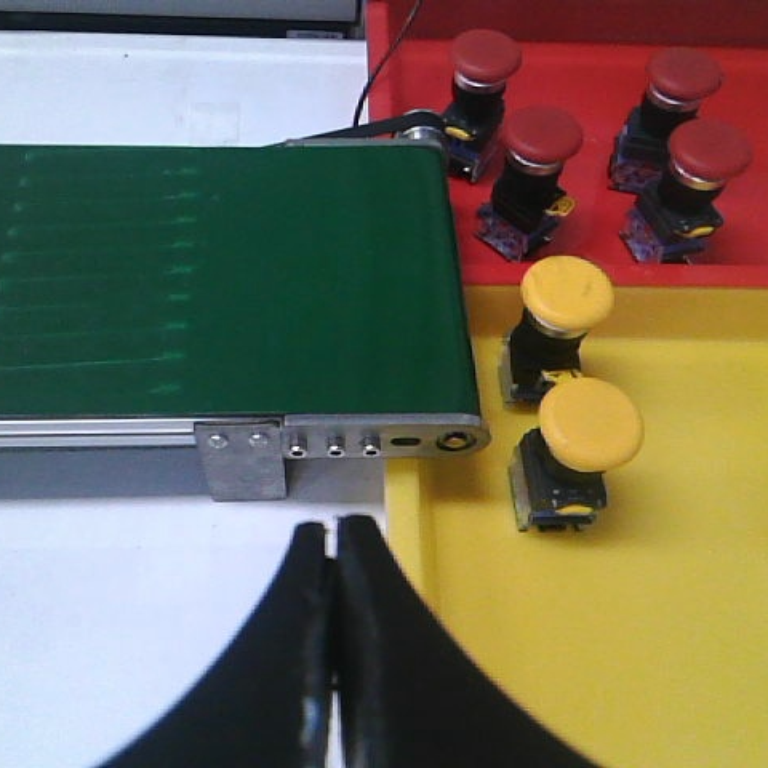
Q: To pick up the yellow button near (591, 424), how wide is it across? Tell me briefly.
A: Just about 1.4 in.
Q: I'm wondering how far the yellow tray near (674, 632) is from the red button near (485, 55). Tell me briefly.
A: Approximately 11.4 in.
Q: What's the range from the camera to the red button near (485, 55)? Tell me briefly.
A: 16.1 in from the camera.
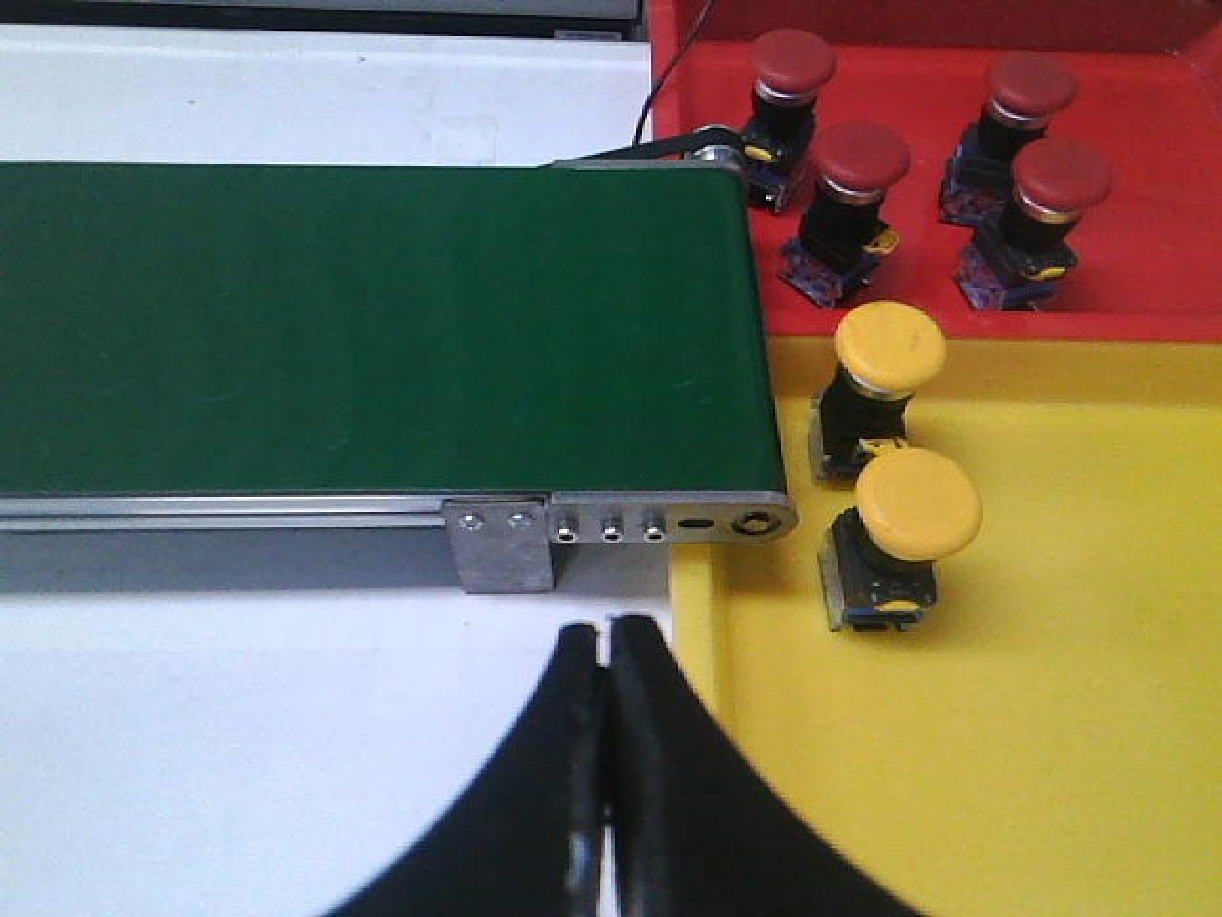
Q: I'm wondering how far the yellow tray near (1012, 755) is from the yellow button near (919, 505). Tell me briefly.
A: Approximately 4.1 in.
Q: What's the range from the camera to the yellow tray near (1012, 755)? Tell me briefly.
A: 12.7 in from the camera.
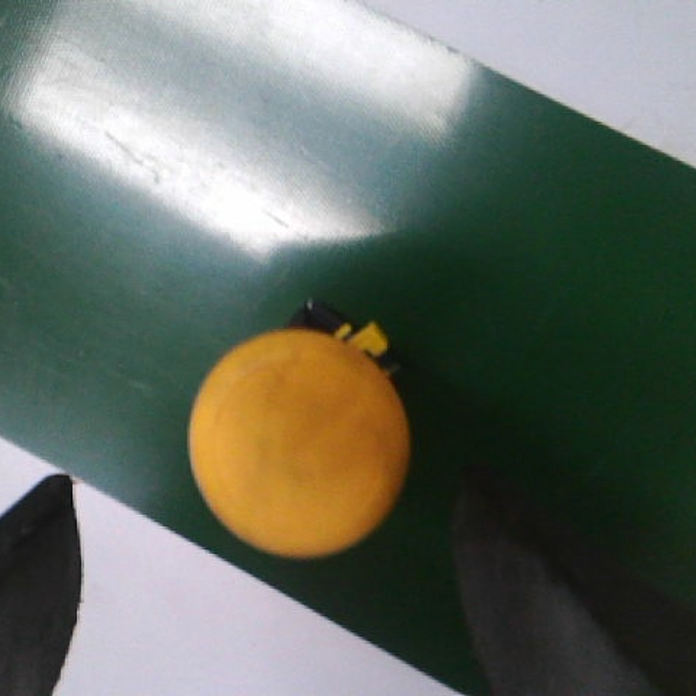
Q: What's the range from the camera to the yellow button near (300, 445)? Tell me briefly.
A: 4.9 in from the camera.
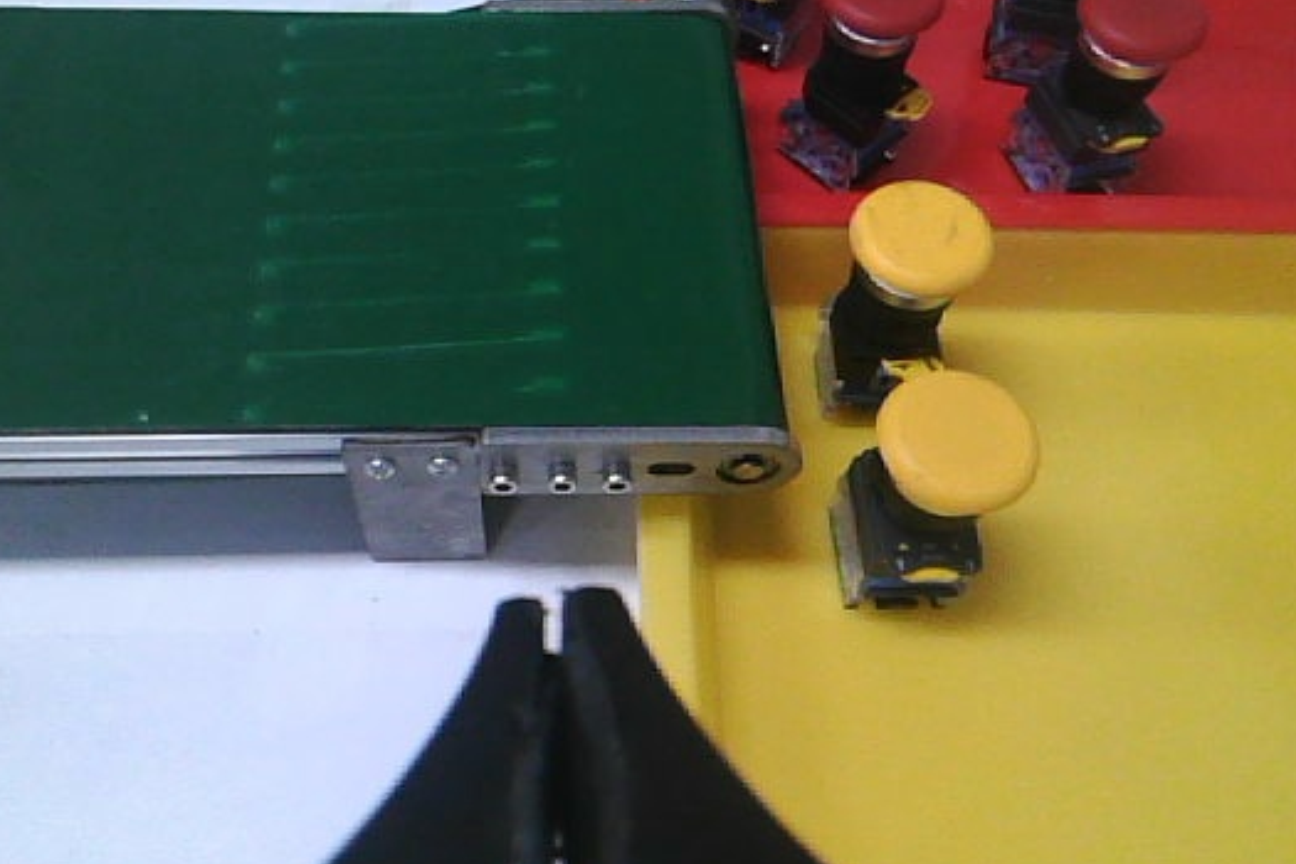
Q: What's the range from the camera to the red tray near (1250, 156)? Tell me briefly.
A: 17.5 in from the camera.
